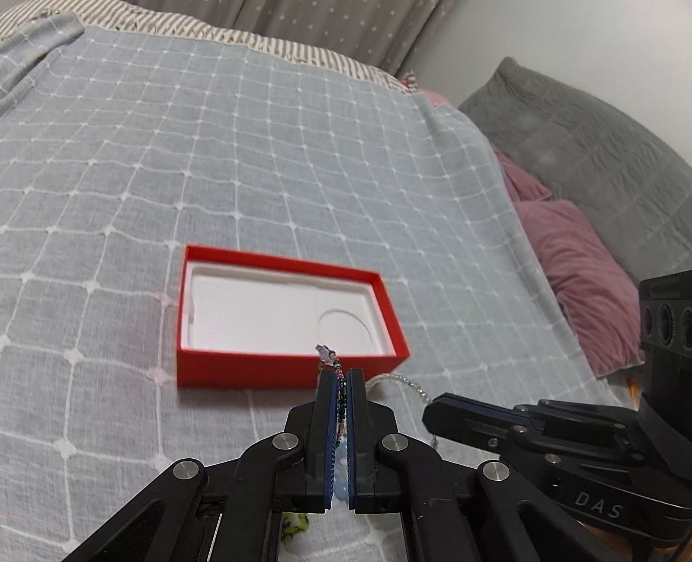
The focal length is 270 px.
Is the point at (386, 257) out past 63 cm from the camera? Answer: No.
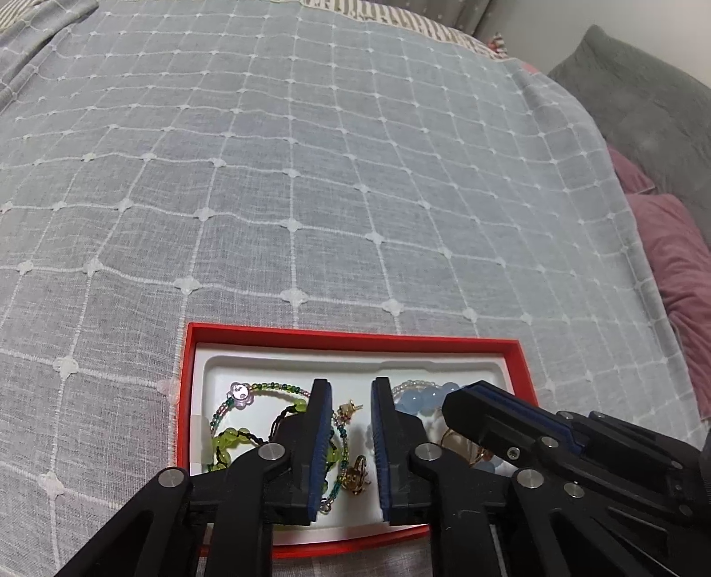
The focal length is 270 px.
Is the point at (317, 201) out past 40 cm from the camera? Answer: No.
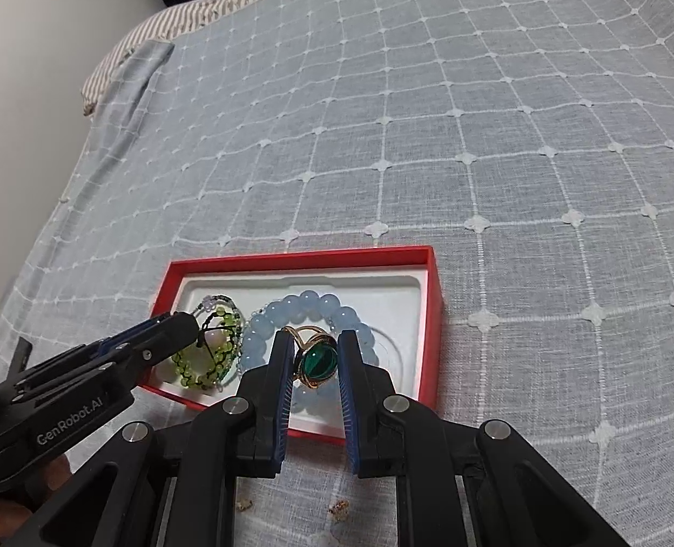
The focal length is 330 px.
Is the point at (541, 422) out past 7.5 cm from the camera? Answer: Yes.
